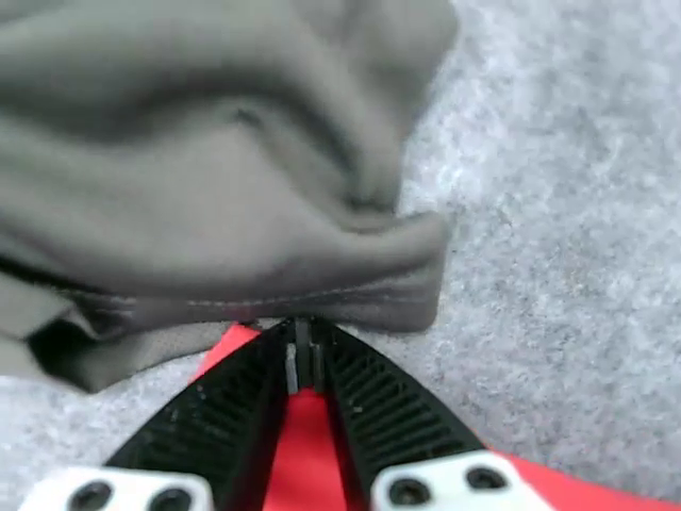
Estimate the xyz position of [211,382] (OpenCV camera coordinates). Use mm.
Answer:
(-24, 27, 98)

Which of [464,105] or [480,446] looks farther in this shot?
[464,105]

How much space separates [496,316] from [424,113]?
5.2cm

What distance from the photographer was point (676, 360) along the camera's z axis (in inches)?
4.93

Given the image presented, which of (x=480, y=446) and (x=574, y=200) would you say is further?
(x=574, y=200)

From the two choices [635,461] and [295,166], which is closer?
[295,166]

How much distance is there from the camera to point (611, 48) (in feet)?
0.36

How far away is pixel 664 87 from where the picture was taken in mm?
113

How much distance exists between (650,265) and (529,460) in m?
0.06

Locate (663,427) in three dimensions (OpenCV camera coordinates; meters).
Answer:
(0.089, 0.047, 0.129)

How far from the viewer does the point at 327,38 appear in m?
0.10

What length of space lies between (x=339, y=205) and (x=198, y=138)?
34 millimetres

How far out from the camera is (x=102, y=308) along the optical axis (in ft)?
0.36

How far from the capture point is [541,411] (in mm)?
125

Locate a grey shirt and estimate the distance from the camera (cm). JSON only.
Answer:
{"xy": [214, 160], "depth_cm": 10.5}

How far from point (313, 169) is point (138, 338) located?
0.06m

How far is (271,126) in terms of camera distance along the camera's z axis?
0.351ft

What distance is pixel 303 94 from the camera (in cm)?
10.3
